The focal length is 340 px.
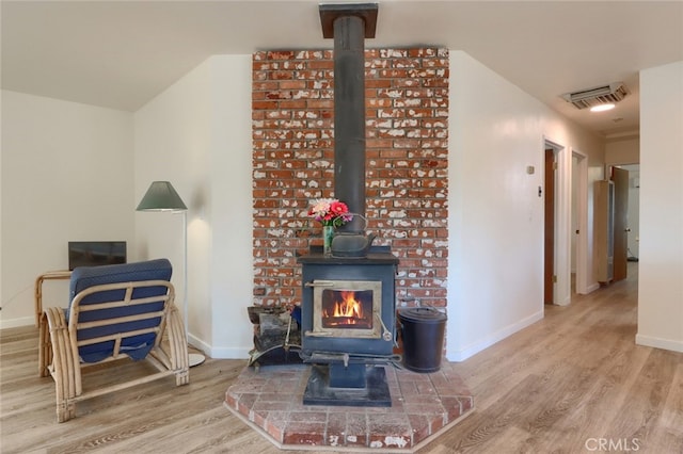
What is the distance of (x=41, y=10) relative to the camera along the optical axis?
2211mm

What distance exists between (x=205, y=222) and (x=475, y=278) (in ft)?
7.60

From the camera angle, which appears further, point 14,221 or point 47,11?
point 14,221

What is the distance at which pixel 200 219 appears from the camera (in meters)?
2.97

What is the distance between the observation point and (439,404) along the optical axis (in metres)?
1.97

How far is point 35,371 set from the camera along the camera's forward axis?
8.48 ft

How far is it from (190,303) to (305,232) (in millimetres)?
1366

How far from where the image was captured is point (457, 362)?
2.71m

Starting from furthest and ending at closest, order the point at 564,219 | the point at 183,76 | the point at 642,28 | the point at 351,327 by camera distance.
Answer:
the point at 564,219 > the point at 183,76 > the point at 642,28 > the point at 351,327

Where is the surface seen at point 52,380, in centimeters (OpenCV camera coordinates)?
(-205, 109, 244)

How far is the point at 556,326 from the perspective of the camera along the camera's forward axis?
3592mm

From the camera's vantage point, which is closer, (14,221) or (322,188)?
(322,188)

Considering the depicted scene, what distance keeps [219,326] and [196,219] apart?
945 millimetres

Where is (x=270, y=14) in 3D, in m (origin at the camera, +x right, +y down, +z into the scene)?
(-0.46, -1.39, 2.25)

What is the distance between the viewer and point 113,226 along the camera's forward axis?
4121mm

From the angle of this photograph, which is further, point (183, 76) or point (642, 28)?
point (183, 76)

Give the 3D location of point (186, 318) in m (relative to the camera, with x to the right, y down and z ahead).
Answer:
(-1.28, 0.75, 2.84)

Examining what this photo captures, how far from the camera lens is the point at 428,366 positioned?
2.36m

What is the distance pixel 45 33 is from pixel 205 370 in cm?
272

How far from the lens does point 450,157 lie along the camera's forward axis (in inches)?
107

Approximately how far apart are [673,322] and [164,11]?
182 inches

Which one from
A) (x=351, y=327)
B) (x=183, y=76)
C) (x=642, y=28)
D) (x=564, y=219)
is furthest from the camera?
(x=564, y=219)

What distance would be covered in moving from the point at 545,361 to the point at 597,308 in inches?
86.2
